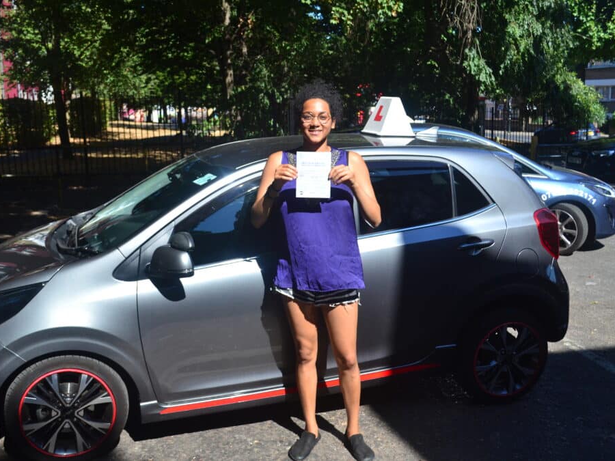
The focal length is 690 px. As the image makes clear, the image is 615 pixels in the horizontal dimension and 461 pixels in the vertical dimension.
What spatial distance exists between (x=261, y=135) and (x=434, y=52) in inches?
239

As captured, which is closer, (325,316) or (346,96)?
(325,316)

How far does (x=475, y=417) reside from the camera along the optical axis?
14.8 feet

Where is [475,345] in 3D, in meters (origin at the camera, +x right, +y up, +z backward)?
(1.07, -0.73, -4.42)

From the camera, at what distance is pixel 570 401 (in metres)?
4.75

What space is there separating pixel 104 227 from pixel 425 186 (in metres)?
2.06

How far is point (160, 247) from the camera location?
3652 mm

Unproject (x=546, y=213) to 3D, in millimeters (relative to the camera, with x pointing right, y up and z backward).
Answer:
(1563, 112, -4573)

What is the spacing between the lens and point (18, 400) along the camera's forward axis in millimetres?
3554

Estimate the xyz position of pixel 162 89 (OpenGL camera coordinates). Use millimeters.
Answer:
(-5267, 5132, -24872)

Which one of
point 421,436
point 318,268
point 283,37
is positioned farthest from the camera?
point 283,37

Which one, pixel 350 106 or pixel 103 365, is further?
pixel 350 106

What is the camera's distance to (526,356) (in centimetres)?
462

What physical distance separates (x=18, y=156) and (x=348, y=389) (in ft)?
71.7

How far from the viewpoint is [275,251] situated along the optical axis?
395cm

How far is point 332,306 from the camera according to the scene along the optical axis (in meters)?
3.63

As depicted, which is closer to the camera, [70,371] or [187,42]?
[70,371]

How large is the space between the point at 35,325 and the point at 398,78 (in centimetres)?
1608

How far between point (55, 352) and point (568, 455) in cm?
294

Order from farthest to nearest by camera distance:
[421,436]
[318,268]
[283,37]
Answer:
[283,37], [421,436], [318,268]

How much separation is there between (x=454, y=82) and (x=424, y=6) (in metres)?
2.23

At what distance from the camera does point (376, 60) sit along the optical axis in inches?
729

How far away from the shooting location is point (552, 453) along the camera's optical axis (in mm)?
4053
